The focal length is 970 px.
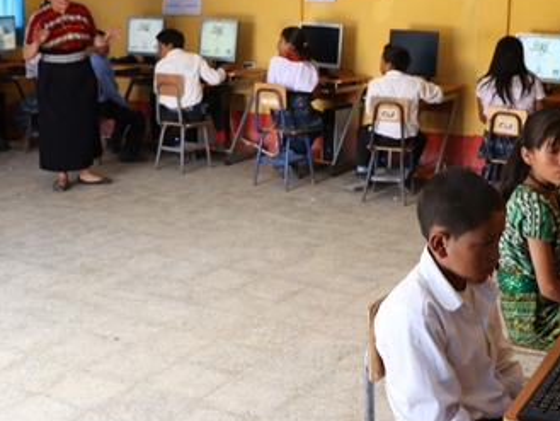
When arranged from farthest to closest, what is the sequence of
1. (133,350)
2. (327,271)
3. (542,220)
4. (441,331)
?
(327,271) > (133,350) > (542,220) > (441,331)

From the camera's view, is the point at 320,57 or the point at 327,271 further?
the point at 320,57

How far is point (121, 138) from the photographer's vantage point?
7.75 meters

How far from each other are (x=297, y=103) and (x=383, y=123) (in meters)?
0.70

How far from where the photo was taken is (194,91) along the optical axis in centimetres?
704

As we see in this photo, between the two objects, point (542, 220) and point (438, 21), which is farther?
point (438, 21)

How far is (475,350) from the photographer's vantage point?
1.92 meters

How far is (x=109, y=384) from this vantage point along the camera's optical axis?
3.49 meters

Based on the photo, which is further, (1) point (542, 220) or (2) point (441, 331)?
(1) point (542, 220)

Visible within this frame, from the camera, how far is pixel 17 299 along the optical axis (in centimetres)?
441

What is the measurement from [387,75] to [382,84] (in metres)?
0.07

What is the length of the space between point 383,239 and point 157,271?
4.40 feet

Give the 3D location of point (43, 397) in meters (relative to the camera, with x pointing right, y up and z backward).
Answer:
(-0.81, -0.64, -3.38)

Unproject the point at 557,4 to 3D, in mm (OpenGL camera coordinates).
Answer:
(1844, 1369, -6324)

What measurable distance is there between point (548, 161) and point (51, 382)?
1.95 m

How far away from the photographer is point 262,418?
320 centimetres

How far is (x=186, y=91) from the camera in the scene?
7036 mm

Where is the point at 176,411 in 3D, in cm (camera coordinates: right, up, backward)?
(-34, -66, -326)

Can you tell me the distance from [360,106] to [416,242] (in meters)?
2.27

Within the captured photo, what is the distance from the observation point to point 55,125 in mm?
6446

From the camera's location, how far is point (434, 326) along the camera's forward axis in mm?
1832

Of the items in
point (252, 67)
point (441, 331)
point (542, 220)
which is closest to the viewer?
point (441, 331)

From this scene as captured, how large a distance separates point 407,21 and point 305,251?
2.54m
